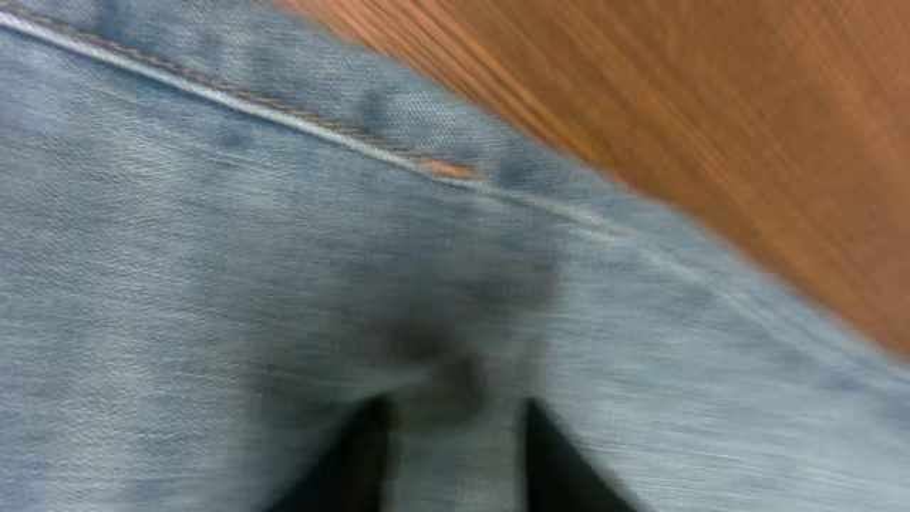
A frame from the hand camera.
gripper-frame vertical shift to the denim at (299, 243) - up 3.4 cm
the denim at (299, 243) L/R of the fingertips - left
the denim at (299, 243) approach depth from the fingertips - 1.3 cm
